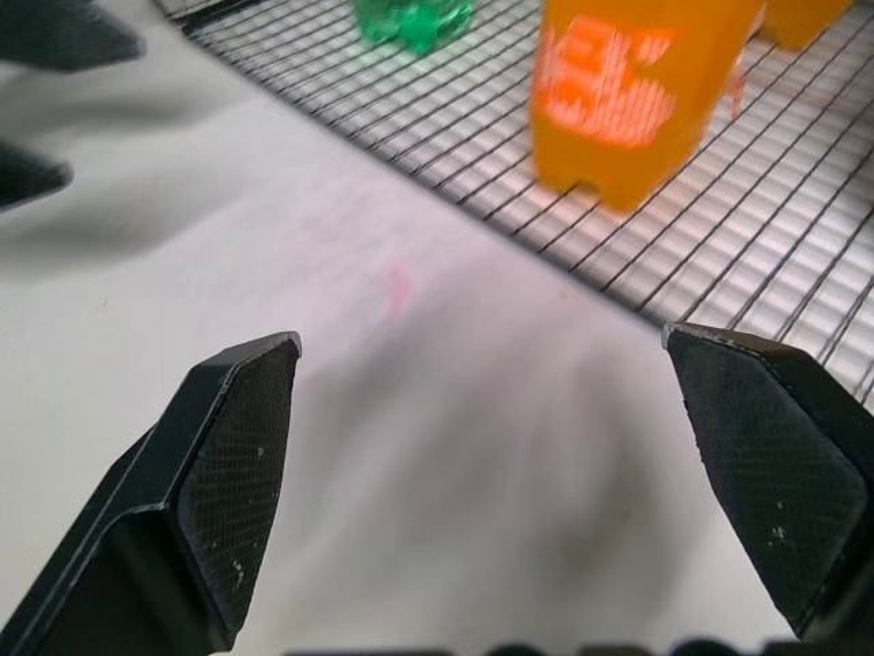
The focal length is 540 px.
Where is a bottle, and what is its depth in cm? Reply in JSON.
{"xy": [424, 23], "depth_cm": 26.7}
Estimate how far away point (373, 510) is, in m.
0.135
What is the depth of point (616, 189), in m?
0.199
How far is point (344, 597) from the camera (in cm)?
12.3
